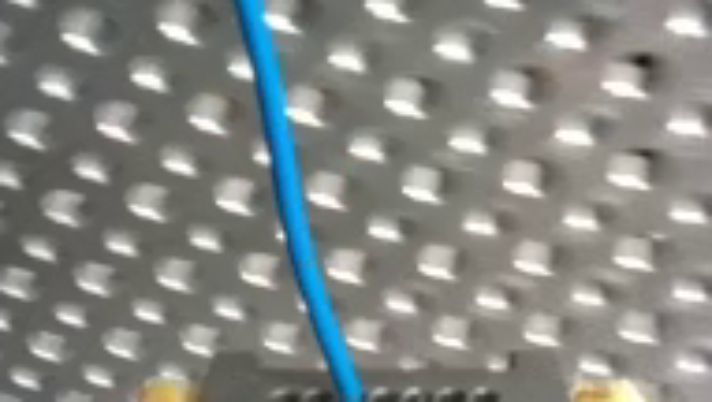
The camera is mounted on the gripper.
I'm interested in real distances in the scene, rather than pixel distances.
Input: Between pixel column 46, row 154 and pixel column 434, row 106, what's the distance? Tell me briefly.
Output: That's roughly 8.3 centimeters.
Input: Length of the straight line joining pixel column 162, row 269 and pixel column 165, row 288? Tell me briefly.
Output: 0.5 centimeters or so.
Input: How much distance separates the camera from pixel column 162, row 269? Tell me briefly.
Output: I'd estimate 24.9 centimeters.
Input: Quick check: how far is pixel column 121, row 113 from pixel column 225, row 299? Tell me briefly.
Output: Roughly 5.0 centimeters in a straight line.
